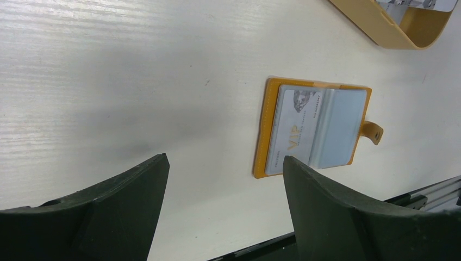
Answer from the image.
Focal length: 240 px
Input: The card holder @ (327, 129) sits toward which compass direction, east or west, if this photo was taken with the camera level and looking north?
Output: East
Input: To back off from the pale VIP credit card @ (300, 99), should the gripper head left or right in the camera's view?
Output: Left
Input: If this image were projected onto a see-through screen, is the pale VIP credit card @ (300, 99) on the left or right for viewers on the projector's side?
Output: Right
